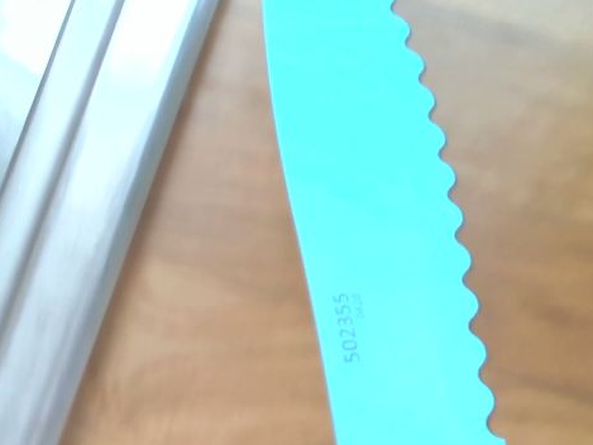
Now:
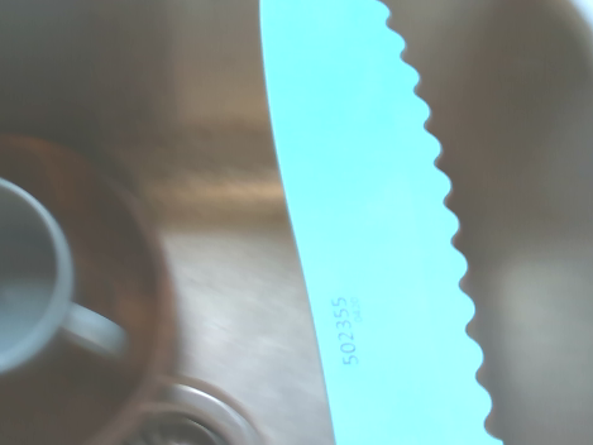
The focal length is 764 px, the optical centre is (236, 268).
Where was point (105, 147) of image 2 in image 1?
out of view
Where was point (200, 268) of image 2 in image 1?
out of view
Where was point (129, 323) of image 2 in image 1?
out of view
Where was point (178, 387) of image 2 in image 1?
out of view
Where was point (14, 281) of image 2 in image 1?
out of view
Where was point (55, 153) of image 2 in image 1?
out of view
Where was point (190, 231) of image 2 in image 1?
out of view
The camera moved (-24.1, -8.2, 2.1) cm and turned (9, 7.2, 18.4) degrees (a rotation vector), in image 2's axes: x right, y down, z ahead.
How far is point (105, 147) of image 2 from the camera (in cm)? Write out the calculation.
In image 1: out of view, so can't triangulate
Depth ≈ 47.7 cm
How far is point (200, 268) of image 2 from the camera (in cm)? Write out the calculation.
In image 1: out of view, so can't triangulate
Depth ≈ 46.8 cm
